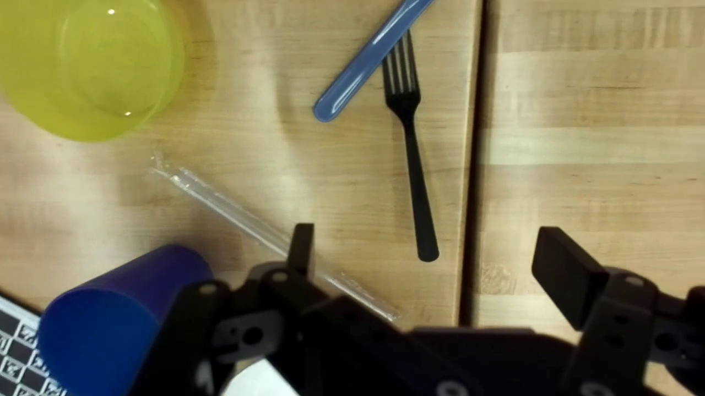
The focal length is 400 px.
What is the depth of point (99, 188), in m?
0.320
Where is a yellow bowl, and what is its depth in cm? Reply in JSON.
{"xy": [121, 66], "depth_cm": 29.5}
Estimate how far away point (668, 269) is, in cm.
31.2
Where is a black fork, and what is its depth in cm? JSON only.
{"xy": [418, 192], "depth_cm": 28.1}
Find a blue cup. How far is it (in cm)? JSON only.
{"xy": [104, 330], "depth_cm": 29.0}
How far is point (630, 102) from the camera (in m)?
0.285
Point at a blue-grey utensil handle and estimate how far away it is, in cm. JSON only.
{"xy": [358, 71], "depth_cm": 28.3}
